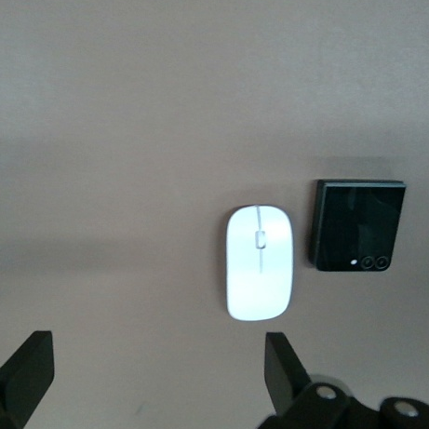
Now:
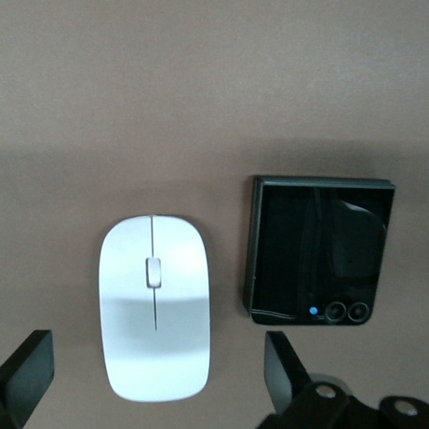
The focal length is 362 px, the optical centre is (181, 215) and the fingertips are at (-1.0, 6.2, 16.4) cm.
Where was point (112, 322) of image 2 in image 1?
[235, 266]
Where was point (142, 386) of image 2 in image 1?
[250, 308]
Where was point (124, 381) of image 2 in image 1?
[239, 304]
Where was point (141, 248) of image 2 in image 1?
[253, 225]
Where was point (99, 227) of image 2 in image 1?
[223, 212]
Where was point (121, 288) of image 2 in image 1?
[241, 248]
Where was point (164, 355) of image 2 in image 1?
[264, 288]
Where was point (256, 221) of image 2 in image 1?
[320, 209]
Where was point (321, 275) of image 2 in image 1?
[359, 241]
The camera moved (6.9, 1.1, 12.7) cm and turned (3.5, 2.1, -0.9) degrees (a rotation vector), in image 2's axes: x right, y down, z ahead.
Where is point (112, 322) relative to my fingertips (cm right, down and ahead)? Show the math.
In image 1: (235, 266)
Lens distortion: small
Without the rotation = (235, 266) rotated by (-3.5, -2.1, 0.9) degrees = (221, 289)
Parallax in x = 221 - 112 = 109 px
Pixels from centre = 221 - 181 = 40 px
Depth = (focal length * move right - pixels from centre * move ahead) / parallax = (362 * 6.9 - 40 * 12.7) / 109 = (2497.8 - 508) / 109 = 1989.8 / 109 = 18.3 cm
Right of the camera = (x - centre x) * depth / focal length = (112 - 181) * 18.3 / 362 = -3.5 cm
Down from the camera = (y - centre y) * depth / focal length = (322 - 215) * 18.3 / 362 = 5.4 cm
From the fingertips = (right, down, depth) - fingertips = (-3.5, 5.4, 18.3) - (-1.0, 6.2, 16.4) = (-2.5, -0.8, 1.9) cm
Between the fingers? no
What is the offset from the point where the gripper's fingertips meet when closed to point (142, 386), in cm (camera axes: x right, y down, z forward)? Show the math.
In image 1: (250, 308)
Lens distortion: small
Without the rotation = (250, 308) rotated by (-3.5, -2.1, 0.9) degrees = (236, 332)
Parallax in x = 236 - 142 = 94 px
Pixels from centre = 236 - 181 = 55 px
Depth = (focal length * move right - pixels from centre * move ahead) / parallax = (362 * 6.9 - 55 * 12.7) / 94 = (2497.8 - 698.5) / 94 = 1799.3 / 94 = 19.1 cm
Right of the camera = (x - centre x) * depth / focal length = (142 - 181) * 19.1 / 362 = -2.1 cm
Down from the camera = (y - centre y) * depth / focal length = (386 - 215) * 19.1 / 362 = 9.0 cm
From the fingertips = (right, down, depth) - fingertips = (-2.1, 9.0, 19.1) - (-1.0, 6.2, 16.4) = (-1.1, 2.8, 2.7) cm
Between the fingers? no
